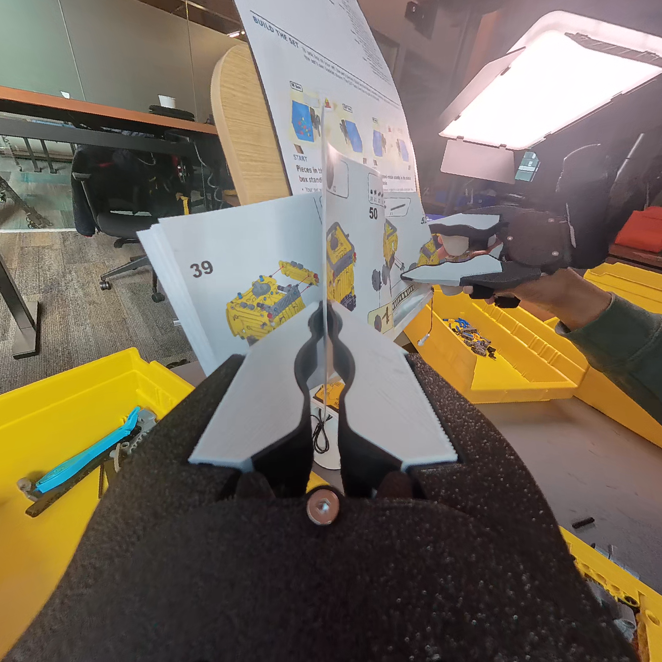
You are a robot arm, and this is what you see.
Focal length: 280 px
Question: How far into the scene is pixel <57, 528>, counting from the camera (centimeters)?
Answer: 23.8 centimeters or so.

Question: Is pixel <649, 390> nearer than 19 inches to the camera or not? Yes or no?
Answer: yes

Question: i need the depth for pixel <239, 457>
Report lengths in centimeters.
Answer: Roughly 6.4 centimeters from the viewpoint.

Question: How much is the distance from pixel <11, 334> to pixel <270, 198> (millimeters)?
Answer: approx 2014 millimeters

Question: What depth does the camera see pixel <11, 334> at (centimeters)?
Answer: Roughly 141.6 centimeters from the viewpoint.

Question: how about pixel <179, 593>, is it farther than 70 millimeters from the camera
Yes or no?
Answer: no

